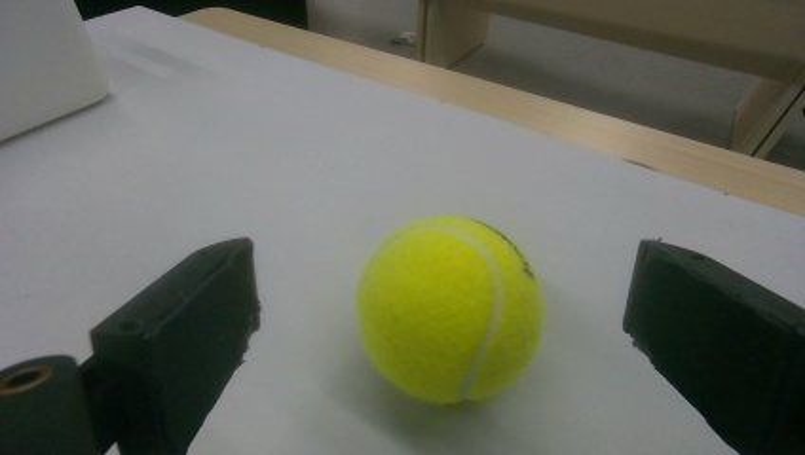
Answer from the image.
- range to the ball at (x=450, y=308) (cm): 12
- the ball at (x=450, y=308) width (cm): 6
